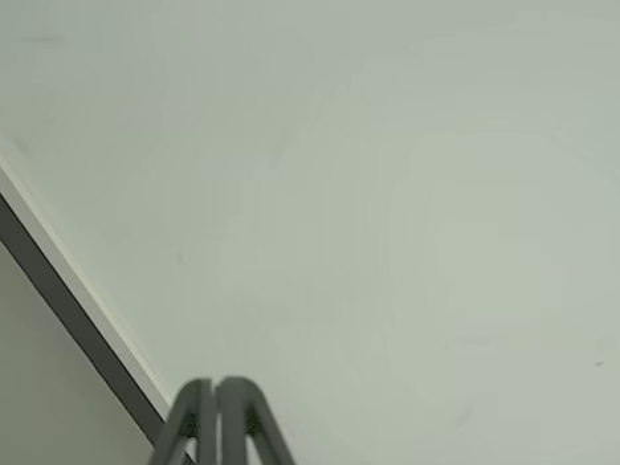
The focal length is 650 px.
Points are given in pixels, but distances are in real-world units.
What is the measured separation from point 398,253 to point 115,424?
437 millimetres

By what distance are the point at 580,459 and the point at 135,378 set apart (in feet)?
1.968

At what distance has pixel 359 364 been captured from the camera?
828mm

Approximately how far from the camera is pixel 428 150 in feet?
2.341

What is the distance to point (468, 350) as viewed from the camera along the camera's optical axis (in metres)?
0.813

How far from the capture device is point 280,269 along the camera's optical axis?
77.5 cm

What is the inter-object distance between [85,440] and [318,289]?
352mm

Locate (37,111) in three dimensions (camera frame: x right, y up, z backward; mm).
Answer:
(-298, 135, -704)

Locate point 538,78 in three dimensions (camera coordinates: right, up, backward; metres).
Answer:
(0.212, 0.141, -0.683)

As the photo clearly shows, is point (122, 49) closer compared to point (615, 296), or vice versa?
point (122, 49)

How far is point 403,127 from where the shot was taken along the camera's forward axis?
27.77 inches

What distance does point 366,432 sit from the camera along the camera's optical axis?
87.5 cm

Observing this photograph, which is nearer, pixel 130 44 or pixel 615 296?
pixel 130 44

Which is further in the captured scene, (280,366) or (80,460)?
(280,366)

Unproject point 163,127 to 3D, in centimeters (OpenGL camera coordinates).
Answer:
(-15.8, 11.2, -70.9)

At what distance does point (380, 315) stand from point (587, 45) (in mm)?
339

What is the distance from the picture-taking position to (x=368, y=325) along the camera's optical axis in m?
0.803

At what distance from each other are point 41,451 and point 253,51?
1.618 ft

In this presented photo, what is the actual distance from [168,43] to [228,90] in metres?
0.075

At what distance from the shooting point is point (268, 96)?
69.3 centimetres

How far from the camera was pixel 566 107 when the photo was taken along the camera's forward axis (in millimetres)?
694
